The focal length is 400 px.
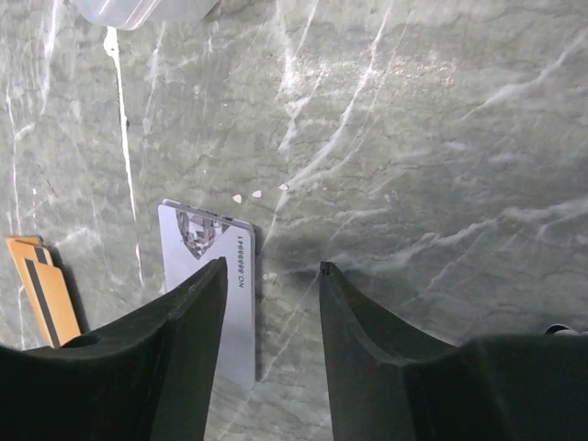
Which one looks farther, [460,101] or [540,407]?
[460,101]

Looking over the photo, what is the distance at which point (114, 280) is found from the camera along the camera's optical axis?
240 mm

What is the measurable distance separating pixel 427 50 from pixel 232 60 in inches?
2.73

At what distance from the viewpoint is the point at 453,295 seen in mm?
130

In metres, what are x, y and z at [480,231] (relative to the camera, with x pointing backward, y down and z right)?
(-0.119, 0.003, 0.055)

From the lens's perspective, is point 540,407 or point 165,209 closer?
point 540,407

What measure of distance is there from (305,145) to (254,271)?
0.200 feet

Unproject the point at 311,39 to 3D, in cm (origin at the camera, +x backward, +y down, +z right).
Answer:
(-12.7, -5.8, 0.6)

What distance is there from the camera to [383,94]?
12.1 centimetres

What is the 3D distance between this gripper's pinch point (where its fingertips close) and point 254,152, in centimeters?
4.5

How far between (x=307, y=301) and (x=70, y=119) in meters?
0.160

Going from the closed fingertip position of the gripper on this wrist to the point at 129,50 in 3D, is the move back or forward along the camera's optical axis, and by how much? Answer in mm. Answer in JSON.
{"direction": "forward", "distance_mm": 21}

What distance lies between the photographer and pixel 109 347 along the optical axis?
0.223 ft

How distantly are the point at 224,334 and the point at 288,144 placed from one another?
3.96 inches

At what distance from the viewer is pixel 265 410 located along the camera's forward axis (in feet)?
0.666

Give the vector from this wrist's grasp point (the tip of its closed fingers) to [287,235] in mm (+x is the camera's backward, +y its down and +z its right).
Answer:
(-9, -12, 6)

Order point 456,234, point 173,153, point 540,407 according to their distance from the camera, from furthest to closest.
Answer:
point 173,153 → point 456,234 → point 540,407

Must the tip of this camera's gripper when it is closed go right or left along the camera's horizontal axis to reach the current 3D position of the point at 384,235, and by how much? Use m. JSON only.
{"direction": "right", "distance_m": 0.039}

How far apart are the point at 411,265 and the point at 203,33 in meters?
0.113

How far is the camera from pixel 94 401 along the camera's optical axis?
51mm

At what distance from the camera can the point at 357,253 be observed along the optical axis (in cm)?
14.4

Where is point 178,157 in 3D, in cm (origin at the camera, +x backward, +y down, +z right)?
(-17.6, -2.8, -5.1)

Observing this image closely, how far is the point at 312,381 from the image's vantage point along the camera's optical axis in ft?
0.584

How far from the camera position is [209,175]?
17.0 cm

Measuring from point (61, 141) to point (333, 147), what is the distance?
6.69 inches

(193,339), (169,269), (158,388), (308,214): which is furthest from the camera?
(169,269)

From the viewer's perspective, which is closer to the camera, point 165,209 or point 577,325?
point 577,325
